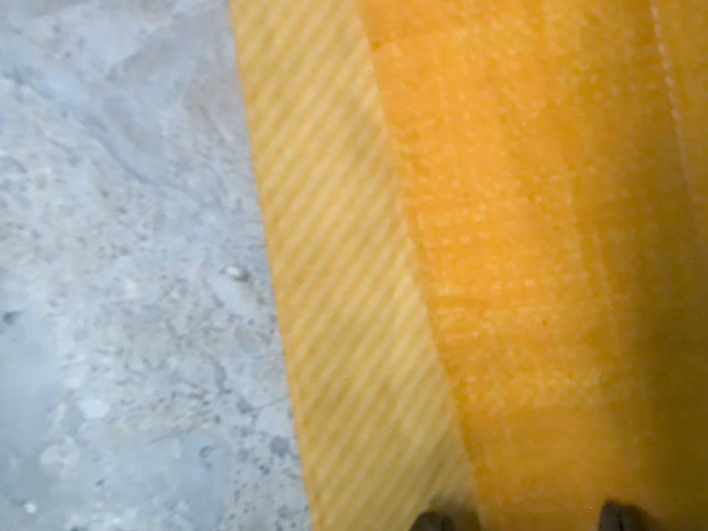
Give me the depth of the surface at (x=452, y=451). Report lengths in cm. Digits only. 8.9
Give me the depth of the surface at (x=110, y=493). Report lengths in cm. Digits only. 9.8
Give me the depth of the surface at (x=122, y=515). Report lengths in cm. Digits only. 9.9
